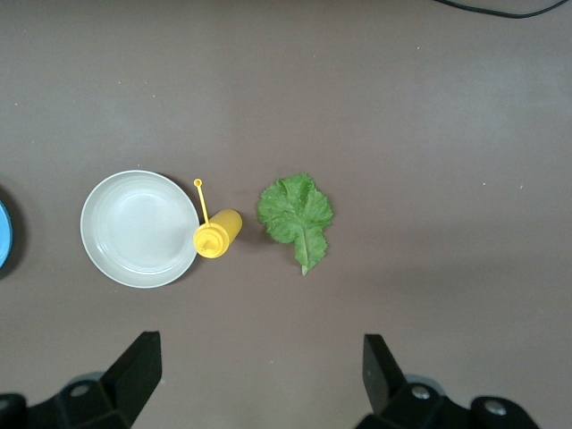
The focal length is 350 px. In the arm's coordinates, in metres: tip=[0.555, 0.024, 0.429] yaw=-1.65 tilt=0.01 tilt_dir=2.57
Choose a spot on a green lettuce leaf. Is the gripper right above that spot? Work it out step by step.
Green lettuce leaf: pixel (295, 212)
Spot straight below the gripper: (280, 221)
Error right in the image: about 0.024 m
Error up in the image: about 0.014 m
Image right, in the arm's axes = (cos(yaw), sin(yaw)) = (cos(-1.65), sin(-1.65)) = (-0.079, -0.997)
Image up, in the arm's axes = (-sin(yaw), cos(yaw)) = (0.997, -0.079)
Move = error right * image right + error up * image up = 0.024 * (-0.079, -0.997) + 0.014 * (0.997, -0.079) = (0.012, -0.025) m
New position = tip + move = (0.555, 0.024) + (0.012, -0.025) = (0.567, -0.001) m
Distance to move = sqrt(0.012^2 + (-0.025)^2) = 0.028 m
Lined up (within 0.02 m)? 0.028 >= 0.02, so no
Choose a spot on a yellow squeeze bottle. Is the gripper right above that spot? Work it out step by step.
Yellow squeeze bottle: pixel (213, 237)
Spot straight below the gripper: (280, 221)
Error right in the image: about -0.083 m
Error up in the image: about -0.001 m
Image right, in the arm's axes = (cos(yaw), sin(yaw)) = (cos(-1.65), sin(-1.65)) = (-0.079, -0.997)
Image up, in the arm's axes = (-sin(yaw), cos(yaw)) = (0.997, -0.079)
Move = error right * image right + error up * image up = -0.083 * (-0.079, -0.997) + (-0.001) * (0.997, -0.079) = (0.006, 0.083) m
New position = tip + move = (0.555, 0.024) + (0.006, 0.083) = (0.561, 0.107) m
Distance to move = sqrt(0.006^2 + 0.083^2) = 0.083 m
Lined up (within 0.02 m)? 0.083 >= 0.02, so no
